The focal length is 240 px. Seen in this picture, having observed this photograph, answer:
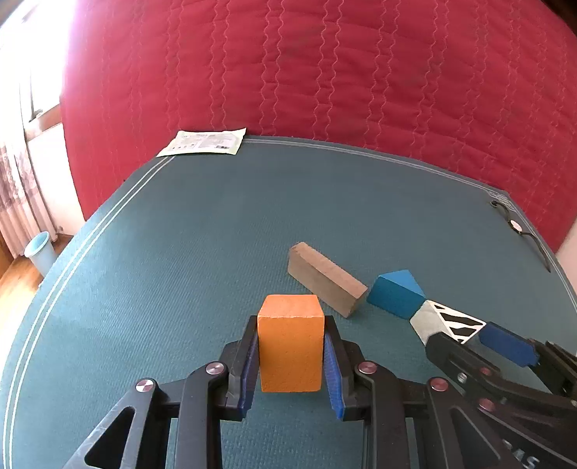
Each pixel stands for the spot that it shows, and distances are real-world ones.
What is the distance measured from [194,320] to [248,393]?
96 millimetres

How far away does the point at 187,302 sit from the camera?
0.161 m

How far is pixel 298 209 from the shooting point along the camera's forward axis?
25.7cm

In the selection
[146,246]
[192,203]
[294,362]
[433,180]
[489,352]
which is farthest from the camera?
[433,180]

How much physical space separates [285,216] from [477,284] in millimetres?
217

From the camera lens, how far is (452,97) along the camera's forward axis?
33.5cm

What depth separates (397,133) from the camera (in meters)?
0.407

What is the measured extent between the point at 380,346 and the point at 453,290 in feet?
0.340

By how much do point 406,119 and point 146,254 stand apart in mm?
471

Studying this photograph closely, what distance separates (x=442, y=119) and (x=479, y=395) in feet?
1.588

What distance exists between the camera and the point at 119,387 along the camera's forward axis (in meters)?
0.104

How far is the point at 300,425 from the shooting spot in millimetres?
103

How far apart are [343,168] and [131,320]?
0.331m

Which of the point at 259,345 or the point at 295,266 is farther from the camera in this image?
the point at 295,266

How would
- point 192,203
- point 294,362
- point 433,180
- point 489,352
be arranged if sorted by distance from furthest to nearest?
point 433,180 > point 192,203 > point 489,352 > point 294,362

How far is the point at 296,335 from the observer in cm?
10.0

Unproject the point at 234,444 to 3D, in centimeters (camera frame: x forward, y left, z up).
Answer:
(9.1, 3.1, -11.2)

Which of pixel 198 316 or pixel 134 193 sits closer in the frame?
pixel 198 316

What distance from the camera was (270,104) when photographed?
1.320ft

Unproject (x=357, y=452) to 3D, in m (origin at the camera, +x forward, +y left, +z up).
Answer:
(0.088, -0.039, -0.120)

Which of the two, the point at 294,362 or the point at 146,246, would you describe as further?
the point at 146,246

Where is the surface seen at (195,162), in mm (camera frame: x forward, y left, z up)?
(343, 144, 114)

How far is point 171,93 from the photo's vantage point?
1.266 ft
